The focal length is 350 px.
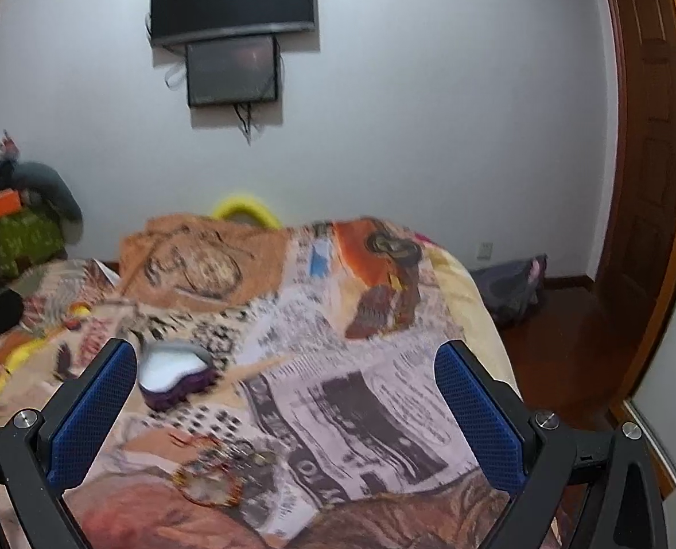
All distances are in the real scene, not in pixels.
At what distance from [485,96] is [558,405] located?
1.40m

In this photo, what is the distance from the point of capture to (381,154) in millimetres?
1523

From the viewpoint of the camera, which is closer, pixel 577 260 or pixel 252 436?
pixel 252 436

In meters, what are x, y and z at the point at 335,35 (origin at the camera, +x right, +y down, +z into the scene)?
(0.026, -1.020, 1.282)

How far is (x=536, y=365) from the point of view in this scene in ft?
4.56

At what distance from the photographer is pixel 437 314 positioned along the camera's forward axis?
2.145ft

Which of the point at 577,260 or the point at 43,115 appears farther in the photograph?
the point at 577,260

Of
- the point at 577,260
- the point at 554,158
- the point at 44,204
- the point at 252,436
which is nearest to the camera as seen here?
the point at 252,436

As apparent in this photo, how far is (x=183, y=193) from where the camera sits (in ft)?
5.00

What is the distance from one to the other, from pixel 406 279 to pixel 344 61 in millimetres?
1091

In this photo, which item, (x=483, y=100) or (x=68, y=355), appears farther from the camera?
(x=483, y=100)

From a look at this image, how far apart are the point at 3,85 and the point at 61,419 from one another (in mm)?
2367

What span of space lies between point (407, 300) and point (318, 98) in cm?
108.6

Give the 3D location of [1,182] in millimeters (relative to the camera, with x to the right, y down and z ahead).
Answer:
(-1507, -392, 1018)

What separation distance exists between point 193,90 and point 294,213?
72.7 cm

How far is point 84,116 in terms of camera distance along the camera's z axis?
4.246ft

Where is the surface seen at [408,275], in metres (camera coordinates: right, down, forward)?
(0.155, 0.004, 0.769)

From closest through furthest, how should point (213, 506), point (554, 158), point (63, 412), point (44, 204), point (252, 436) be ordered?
point (63, 412)
point (213, 506)
point (252, 436)
point (44, 204)
point (554, 158)

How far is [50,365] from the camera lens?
1.246 feet

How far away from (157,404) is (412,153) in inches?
58.14

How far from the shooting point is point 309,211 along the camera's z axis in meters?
1.61

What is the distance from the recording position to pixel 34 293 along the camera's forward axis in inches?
34.40

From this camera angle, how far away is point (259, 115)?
140.8 centimetres
